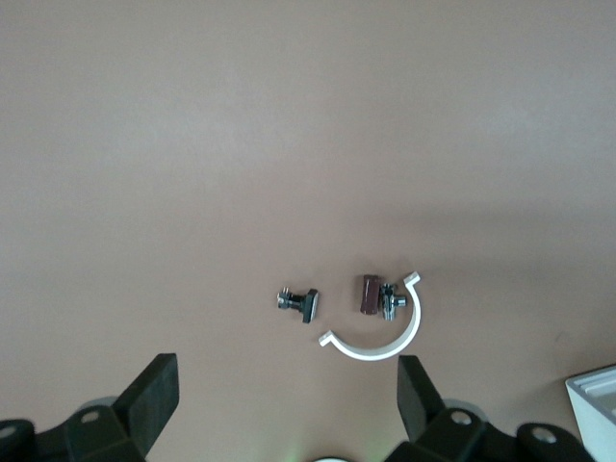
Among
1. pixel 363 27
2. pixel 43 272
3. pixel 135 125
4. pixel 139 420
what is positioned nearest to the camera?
pixel 139 420

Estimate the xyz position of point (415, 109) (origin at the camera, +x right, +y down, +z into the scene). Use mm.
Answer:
(160, -193, 571)

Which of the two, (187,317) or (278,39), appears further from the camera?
(187,317)

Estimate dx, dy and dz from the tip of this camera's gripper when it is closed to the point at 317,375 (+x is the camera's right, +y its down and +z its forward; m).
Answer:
(0.021, 0.187, 0.495)

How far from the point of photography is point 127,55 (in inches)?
22.49

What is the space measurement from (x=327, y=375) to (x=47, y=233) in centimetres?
54.1

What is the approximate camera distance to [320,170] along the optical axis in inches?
23.36

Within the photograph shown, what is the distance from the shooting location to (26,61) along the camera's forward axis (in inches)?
22.78

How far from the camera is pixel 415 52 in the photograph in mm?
555

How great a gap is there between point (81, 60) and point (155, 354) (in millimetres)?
501

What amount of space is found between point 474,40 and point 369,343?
1.657ft

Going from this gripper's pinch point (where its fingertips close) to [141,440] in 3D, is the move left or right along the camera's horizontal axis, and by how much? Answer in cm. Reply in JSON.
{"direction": "left", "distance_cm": 4.8}

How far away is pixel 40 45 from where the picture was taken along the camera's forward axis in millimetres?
574

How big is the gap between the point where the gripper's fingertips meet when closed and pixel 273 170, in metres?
0.465

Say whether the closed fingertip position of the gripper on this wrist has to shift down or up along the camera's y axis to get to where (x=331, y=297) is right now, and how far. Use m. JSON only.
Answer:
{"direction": "down", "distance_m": 0.044}

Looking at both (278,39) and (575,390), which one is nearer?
(278,39)

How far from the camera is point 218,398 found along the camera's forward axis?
675 mm

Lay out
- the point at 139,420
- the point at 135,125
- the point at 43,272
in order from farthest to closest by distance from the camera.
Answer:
the point at 43,272 → the point at 135,125 → the point at 139,420

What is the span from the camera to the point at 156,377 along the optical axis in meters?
0.129

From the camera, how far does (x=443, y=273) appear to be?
0.617 meters

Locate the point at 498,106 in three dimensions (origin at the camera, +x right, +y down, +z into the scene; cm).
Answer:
(28.5, -19.7, 56.5)

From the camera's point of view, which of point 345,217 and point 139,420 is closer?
point 139,420

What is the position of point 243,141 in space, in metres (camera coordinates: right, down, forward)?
(-0.107, -0.149, 0.589)

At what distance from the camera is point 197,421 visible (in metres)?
0.685

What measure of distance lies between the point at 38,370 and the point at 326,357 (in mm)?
527

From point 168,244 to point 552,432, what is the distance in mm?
610

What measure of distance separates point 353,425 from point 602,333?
45.5cm
